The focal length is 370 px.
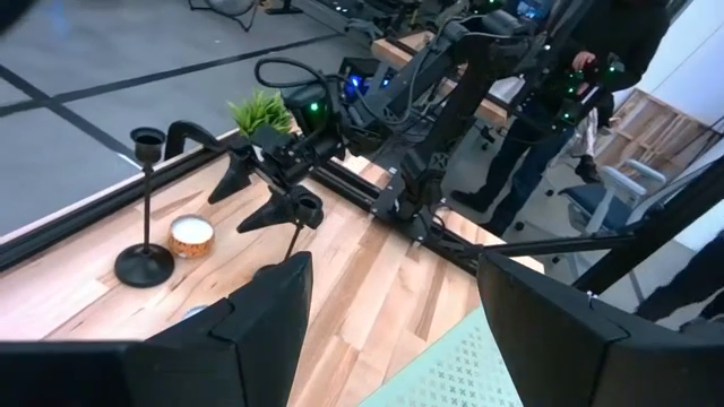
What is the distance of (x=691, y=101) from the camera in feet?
11.007

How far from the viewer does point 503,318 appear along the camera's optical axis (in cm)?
9.0

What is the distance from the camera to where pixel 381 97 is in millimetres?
562

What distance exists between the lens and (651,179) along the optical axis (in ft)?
6.733

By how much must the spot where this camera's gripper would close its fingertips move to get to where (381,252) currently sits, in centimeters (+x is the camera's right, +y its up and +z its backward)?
(2.4, -6.8, -59.6)

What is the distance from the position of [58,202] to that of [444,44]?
5.515 ft

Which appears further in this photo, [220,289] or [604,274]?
[604,274]

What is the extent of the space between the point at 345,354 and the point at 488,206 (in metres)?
2.392

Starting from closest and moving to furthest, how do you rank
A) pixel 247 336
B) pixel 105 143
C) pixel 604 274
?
pixel 247 336 < pixel 604 274 < pixel 105 143

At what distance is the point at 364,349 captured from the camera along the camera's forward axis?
1.760 ft

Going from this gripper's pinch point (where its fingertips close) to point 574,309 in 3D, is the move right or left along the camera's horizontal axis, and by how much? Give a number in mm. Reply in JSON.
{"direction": "right", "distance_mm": 30}

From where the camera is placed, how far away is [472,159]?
11.159 feet

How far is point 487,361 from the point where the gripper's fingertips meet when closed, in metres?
0.347

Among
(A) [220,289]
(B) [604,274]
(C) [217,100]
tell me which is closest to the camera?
(A) [220,289]

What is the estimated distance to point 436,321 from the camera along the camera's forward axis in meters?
0.628

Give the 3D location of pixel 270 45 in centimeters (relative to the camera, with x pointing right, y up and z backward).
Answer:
(-95.7, 165.6, -374.4)

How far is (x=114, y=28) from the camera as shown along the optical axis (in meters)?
2.734

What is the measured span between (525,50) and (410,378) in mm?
487

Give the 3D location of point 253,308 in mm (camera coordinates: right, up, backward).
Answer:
(-21, -19, -70)

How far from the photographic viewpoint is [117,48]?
254.5 centimetres

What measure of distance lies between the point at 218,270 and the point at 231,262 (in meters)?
0.022

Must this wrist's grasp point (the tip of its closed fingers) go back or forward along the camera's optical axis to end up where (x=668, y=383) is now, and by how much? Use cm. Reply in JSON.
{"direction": "back", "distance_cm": 6.2}

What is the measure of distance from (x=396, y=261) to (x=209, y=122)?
2055 millimetres

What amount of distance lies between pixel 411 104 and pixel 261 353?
0.545m

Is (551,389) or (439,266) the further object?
(439,266)

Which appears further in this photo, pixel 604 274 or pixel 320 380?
pixel 604 274

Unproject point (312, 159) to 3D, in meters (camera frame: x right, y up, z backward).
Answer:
(-0.078, 0.072, -0.560)
